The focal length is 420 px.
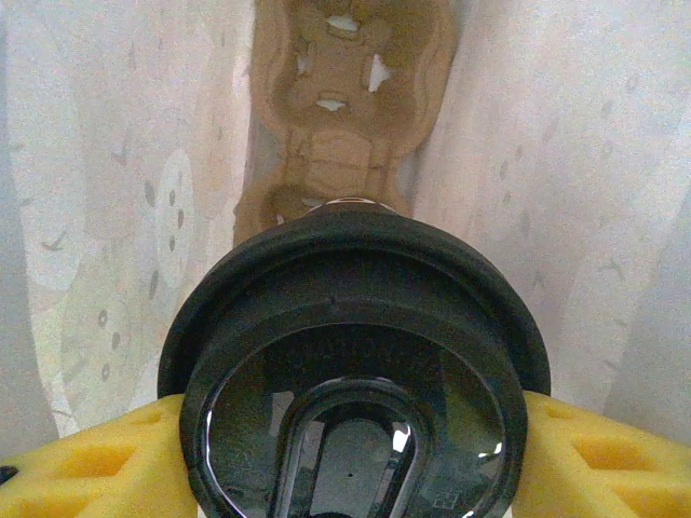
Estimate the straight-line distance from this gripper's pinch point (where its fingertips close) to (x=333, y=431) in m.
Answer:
0.02

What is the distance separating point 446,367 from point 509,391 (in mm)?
12

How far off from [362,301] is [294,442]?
0.097 ft

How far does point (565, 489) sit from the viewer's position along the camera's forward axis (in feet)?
0.22

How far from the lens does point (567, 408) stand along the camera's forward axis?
0.268ft

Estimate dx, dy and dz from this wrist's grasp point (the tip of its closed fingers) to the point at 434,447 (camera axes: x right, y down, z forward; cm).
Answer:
(1.5, -0.1, -1.6)

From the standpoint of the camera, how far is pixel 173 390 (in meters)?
0.09

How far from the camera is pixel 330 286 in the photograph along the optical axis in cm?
7.2

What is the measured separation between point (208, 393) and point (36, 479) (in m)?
0.03

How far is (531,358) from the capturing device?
0.09m

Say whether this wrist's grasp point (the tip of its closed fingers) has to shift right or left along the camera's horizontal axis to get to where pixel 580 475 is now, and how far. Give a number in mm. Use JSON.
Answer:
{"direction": "right", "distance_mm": 34}

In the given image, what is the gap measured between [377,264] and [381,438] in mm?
31

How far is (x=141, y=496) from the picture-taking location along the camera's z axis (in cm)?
6.7

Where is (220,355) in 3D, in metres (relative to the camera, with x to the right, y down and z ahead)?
(-0.021, 0.016, 0.070)

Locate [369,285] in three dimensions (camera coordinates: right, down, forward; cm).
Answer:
(0.4, 0.4, 7.2)

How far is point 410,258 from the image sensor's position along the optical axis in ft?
0.27

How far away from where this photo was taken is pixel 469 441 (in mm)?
78

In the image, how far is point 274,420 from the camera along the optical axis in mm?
76

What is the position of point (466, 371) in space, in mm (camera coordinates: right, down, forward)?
(21, 20, 73)

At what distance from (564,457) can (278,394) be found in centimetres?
4.9

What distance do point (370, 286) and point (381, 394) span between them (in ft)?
0.06
